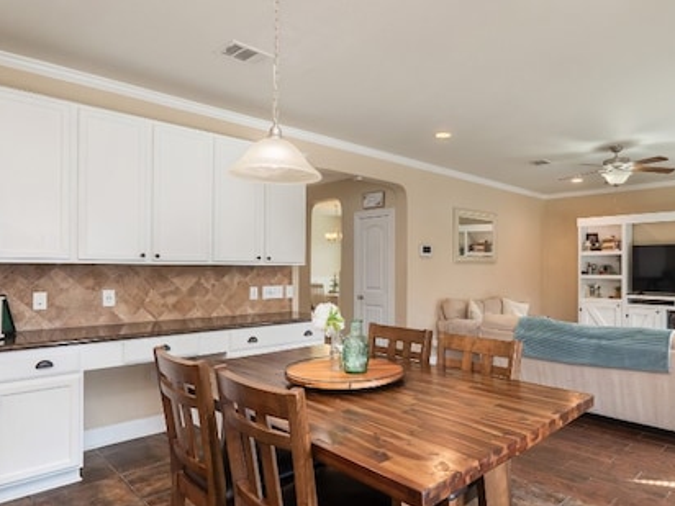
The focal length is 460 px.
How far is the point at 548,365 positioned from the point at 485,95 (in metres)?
2.29

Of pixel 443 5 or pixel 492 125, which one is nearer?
pixel 443 5

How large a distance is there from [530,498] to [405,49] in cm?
280

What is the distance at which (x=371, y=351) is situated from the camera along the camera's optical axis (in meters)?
2.60

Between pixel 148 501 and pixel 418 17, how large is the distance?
309cm

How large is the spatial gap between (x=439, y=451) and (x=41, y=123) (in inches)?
126

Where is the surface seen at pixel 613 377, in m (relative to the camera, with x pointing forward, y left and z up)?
(3.36, -2.20, -0.99)

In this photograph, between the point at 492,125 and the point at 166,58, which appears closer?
the point at 166,58

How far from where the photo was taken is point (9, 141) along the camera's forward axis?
3126mm

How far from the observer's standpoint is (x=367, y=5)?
248 cm

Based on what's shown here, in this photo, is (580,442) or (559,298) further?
(559,298)

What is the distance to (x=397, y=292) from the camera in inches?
225

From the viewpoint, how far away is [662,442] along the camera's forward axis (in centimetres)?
312

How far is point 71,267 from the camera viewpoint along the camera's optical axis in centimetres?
360

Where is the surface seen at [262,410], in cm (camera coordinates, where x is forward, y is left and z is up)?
(122, 18, -41)

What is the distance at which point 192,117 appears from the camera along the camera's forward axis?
4.09 meters

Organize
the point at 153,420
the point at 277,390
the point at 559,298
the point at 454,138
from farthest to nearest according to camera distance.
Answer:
the point at 559,298 → the point at 454,138 → the point at 153,420 → the point at 277,390

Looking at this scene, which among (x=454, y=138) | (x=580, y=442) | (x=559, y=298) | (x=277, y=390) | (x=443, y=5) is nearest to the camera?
(x=277, y=390)

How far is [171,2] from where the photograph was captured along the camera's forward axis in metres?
2.62

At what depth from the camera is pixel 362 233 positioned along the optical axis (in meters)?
6.33

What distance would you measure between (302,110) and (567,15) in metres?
2.27

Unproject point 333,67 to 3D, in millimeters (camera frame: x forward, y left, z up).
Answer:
(3252, 0, 1240)

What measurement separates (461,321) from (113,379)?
3251 mm
